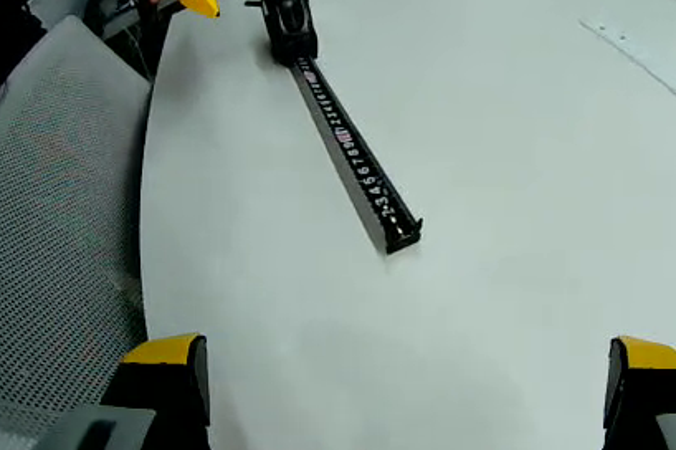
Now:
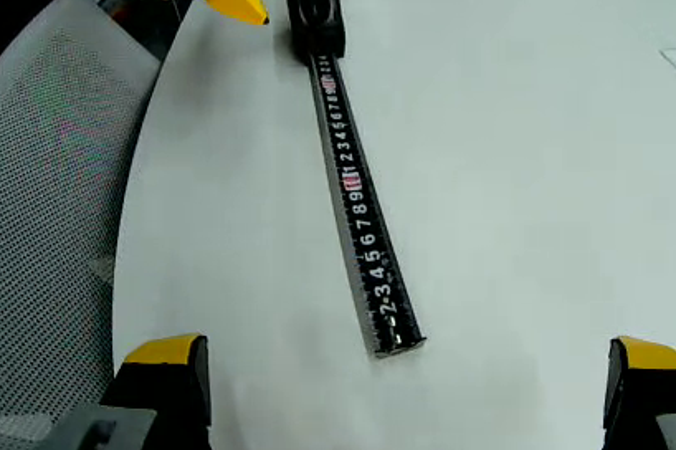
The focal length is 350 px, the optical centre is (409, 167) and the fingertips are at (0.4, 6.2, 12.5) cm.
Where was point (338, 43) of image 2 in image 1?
[312, 47]
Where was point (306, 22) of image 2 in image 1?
[286, 30]
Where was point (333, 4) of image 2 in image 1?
[306, 14]
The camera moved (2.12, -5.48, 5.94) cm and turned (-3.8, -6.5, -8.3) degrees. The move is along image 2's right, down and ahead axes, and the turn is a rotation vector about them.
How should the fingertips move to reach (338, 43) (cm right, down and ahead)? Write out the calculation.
In image 1: (312, 47)
Lens distortion: small
Corrected for the turn = (312, 47) rotated by (3.8, 6.5, 8.3) degrees = (371, 13)
Disparity in x = 371 - 338 = 33 px
Pixels from centre = 371 - 409 = -38 px
Depth = (focal length * move right - pixels from centre * move ahead) / disparity = (350 * 2.12 - (-38) * 5.94) / 33 = (742 - (-225.72)) / 33 = 967.72 / 33 = 29.3 cm
Right of the camera: about -6.3 cm
Down from the camera: about -11.0 cm
Offset = (right, down, depth) - fingertips = (-6.3, -11.0, 29.3) - (0.4, 6.2, 12.5) = (-6.7, -17.2, 16.8) cm
Between the fingers? no
